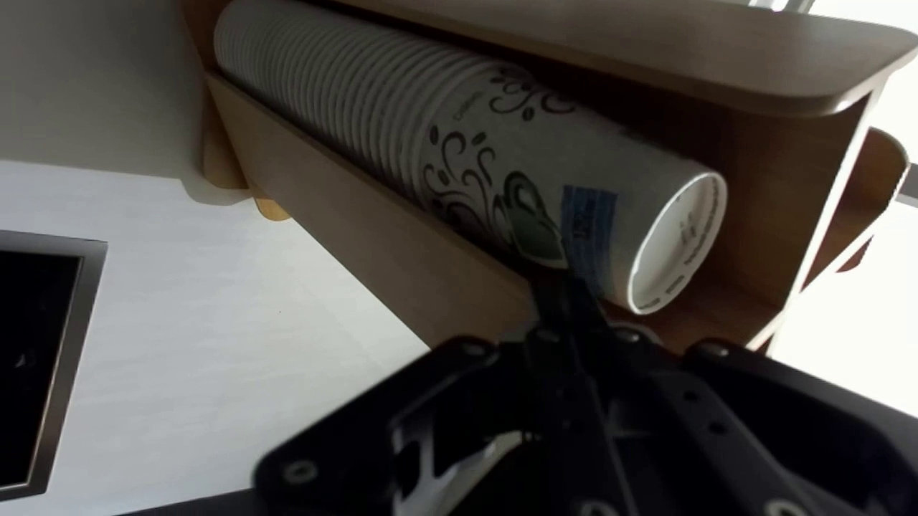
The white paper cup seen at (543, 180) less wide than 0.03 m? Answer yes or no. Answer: No.
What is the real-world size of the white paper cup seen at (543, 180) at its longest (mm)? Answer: 126 mm.
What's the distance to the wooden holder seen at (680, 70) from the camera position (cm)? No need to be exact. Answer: 17 cm.
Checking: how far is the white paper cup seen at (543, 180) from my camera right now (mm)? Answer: 199 mm.
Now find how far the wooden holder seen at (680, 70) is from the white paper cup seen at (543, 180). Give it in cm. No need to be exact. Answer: 6 cm.
